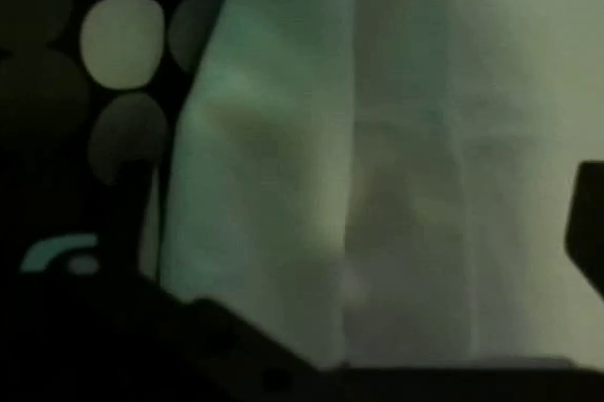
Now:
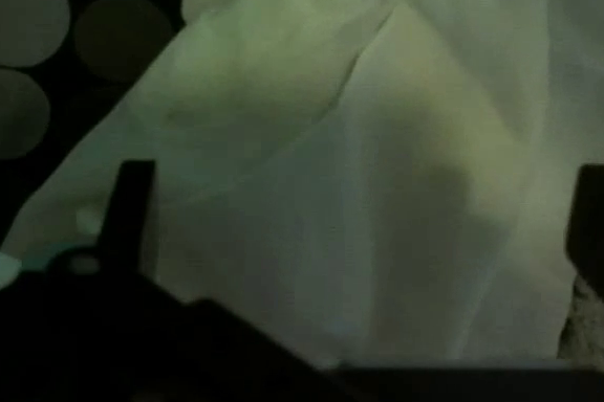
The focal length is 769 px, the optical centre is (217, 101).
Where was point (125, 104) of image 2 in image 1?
hidden
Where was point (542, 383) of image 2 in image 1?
on the gripper
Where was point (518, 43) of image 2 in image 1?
hidden
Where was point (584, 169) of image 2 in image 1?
on the gripper
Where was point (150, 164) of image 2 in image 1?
on the gripper
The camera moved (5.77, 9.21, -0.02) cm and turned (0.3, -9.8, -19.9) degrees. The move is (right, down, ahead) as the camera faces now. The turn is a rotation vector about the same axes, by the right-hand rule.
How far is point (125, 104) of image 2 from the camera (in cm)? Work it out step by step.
Same point in image 1: hidden, so can't triangulate
Depth ≈ 20.8 cm
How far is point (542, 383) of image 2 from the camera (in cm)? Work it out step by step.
Same point in image 1: it moves with the camera, so can't triangulate
Depth ≈ 9.3 cm
